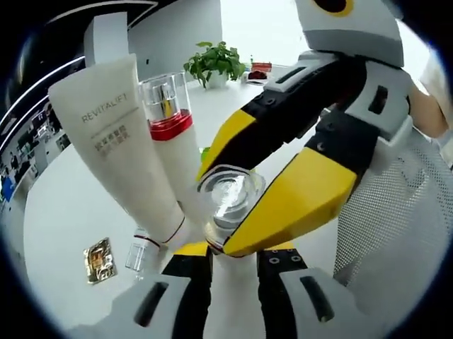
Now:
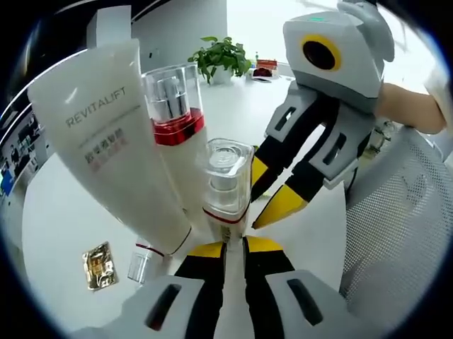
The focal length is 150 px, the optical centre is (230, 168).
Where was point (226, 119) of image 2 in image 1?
[220, 122]
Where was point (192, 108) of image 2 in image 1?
[182, 109]
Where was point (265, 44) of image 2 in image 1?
[261, 47]
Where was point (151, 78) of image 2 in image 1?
[147, 85]
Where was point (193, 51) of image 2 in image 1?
[189, 56]
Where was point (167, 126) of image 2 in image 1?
[161, 125]
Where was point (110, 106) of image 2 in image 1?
[115, 108]
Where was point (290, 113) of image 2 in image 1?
moved
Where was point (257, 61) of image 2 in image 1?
[252, 64]
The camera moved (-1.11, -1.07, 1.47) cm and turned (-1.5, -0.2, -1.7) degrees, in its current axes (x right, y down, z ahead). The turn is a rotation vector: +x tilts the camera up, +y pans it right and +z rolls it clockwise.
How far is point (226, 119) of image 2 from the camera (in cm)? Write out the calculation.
Match in image 1: (220, 122)
Lens distortion: small
Without the rotation = (220, 122) rotated by (1.5, 0.2, 1.7) degrees = (222, 117)
Shift in x = 222 - 226 = -4 px, too small to triangulate
Depth by eye ≈ 38.9 cm
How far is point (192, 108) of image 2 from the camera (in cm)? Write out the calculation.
Match in image 1: (182, 109)
Lens distortion: too large to triangulate
Depth by eye ≈ 9.6 cm
